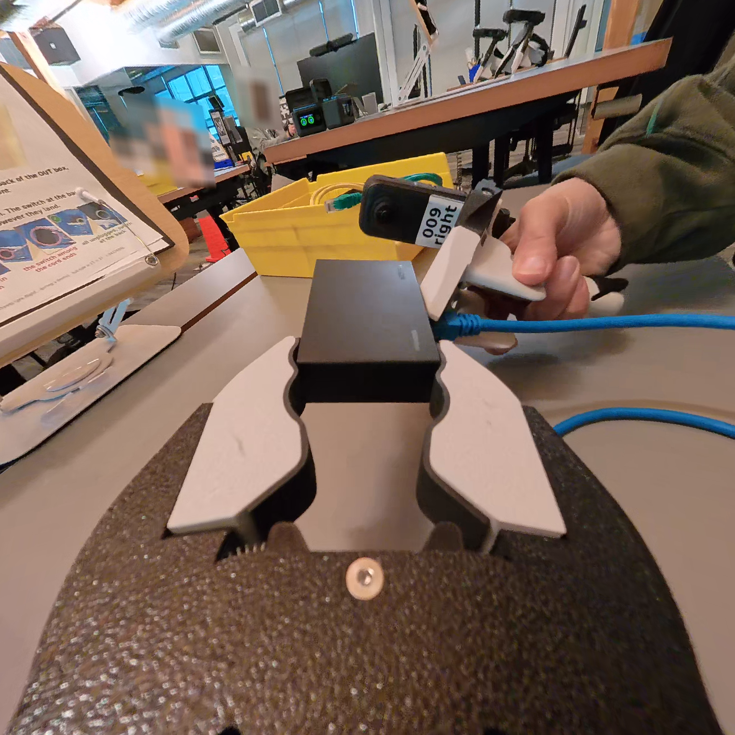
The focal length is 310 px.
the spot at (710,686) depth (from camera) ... 10.5 centimeters
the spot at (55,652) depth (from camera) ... 4.5 centimeters
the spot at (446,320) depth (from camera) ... 15.1 centimeters
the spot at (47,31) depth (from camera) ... 450.5 centimeters
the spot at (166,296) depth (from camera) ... 55.5 centimeters
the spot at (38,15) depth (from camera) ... 369.4 centimeters
